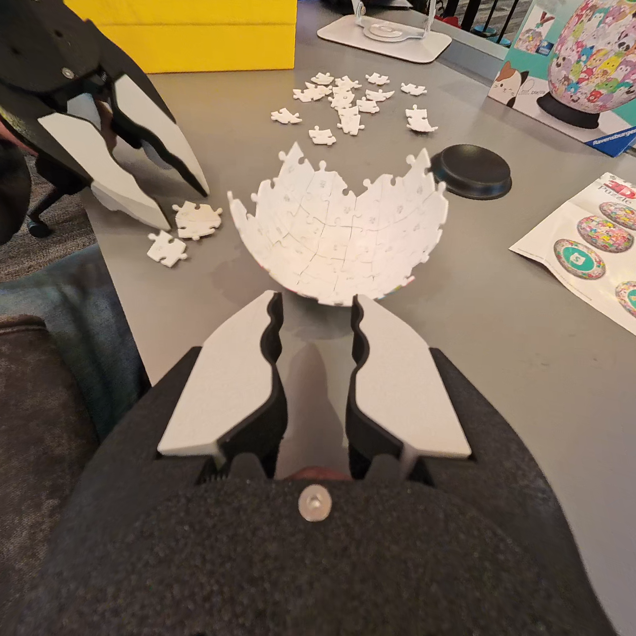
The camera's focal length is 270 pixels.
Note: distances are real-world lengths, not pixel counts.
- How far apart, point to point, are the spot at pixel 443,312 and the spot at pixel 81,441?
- Approximately 0.294 m.
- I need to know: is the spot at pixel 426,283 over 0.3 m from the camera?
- No.
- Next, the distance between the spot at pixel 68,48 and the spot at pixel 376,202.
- Approximately 0.230 m.
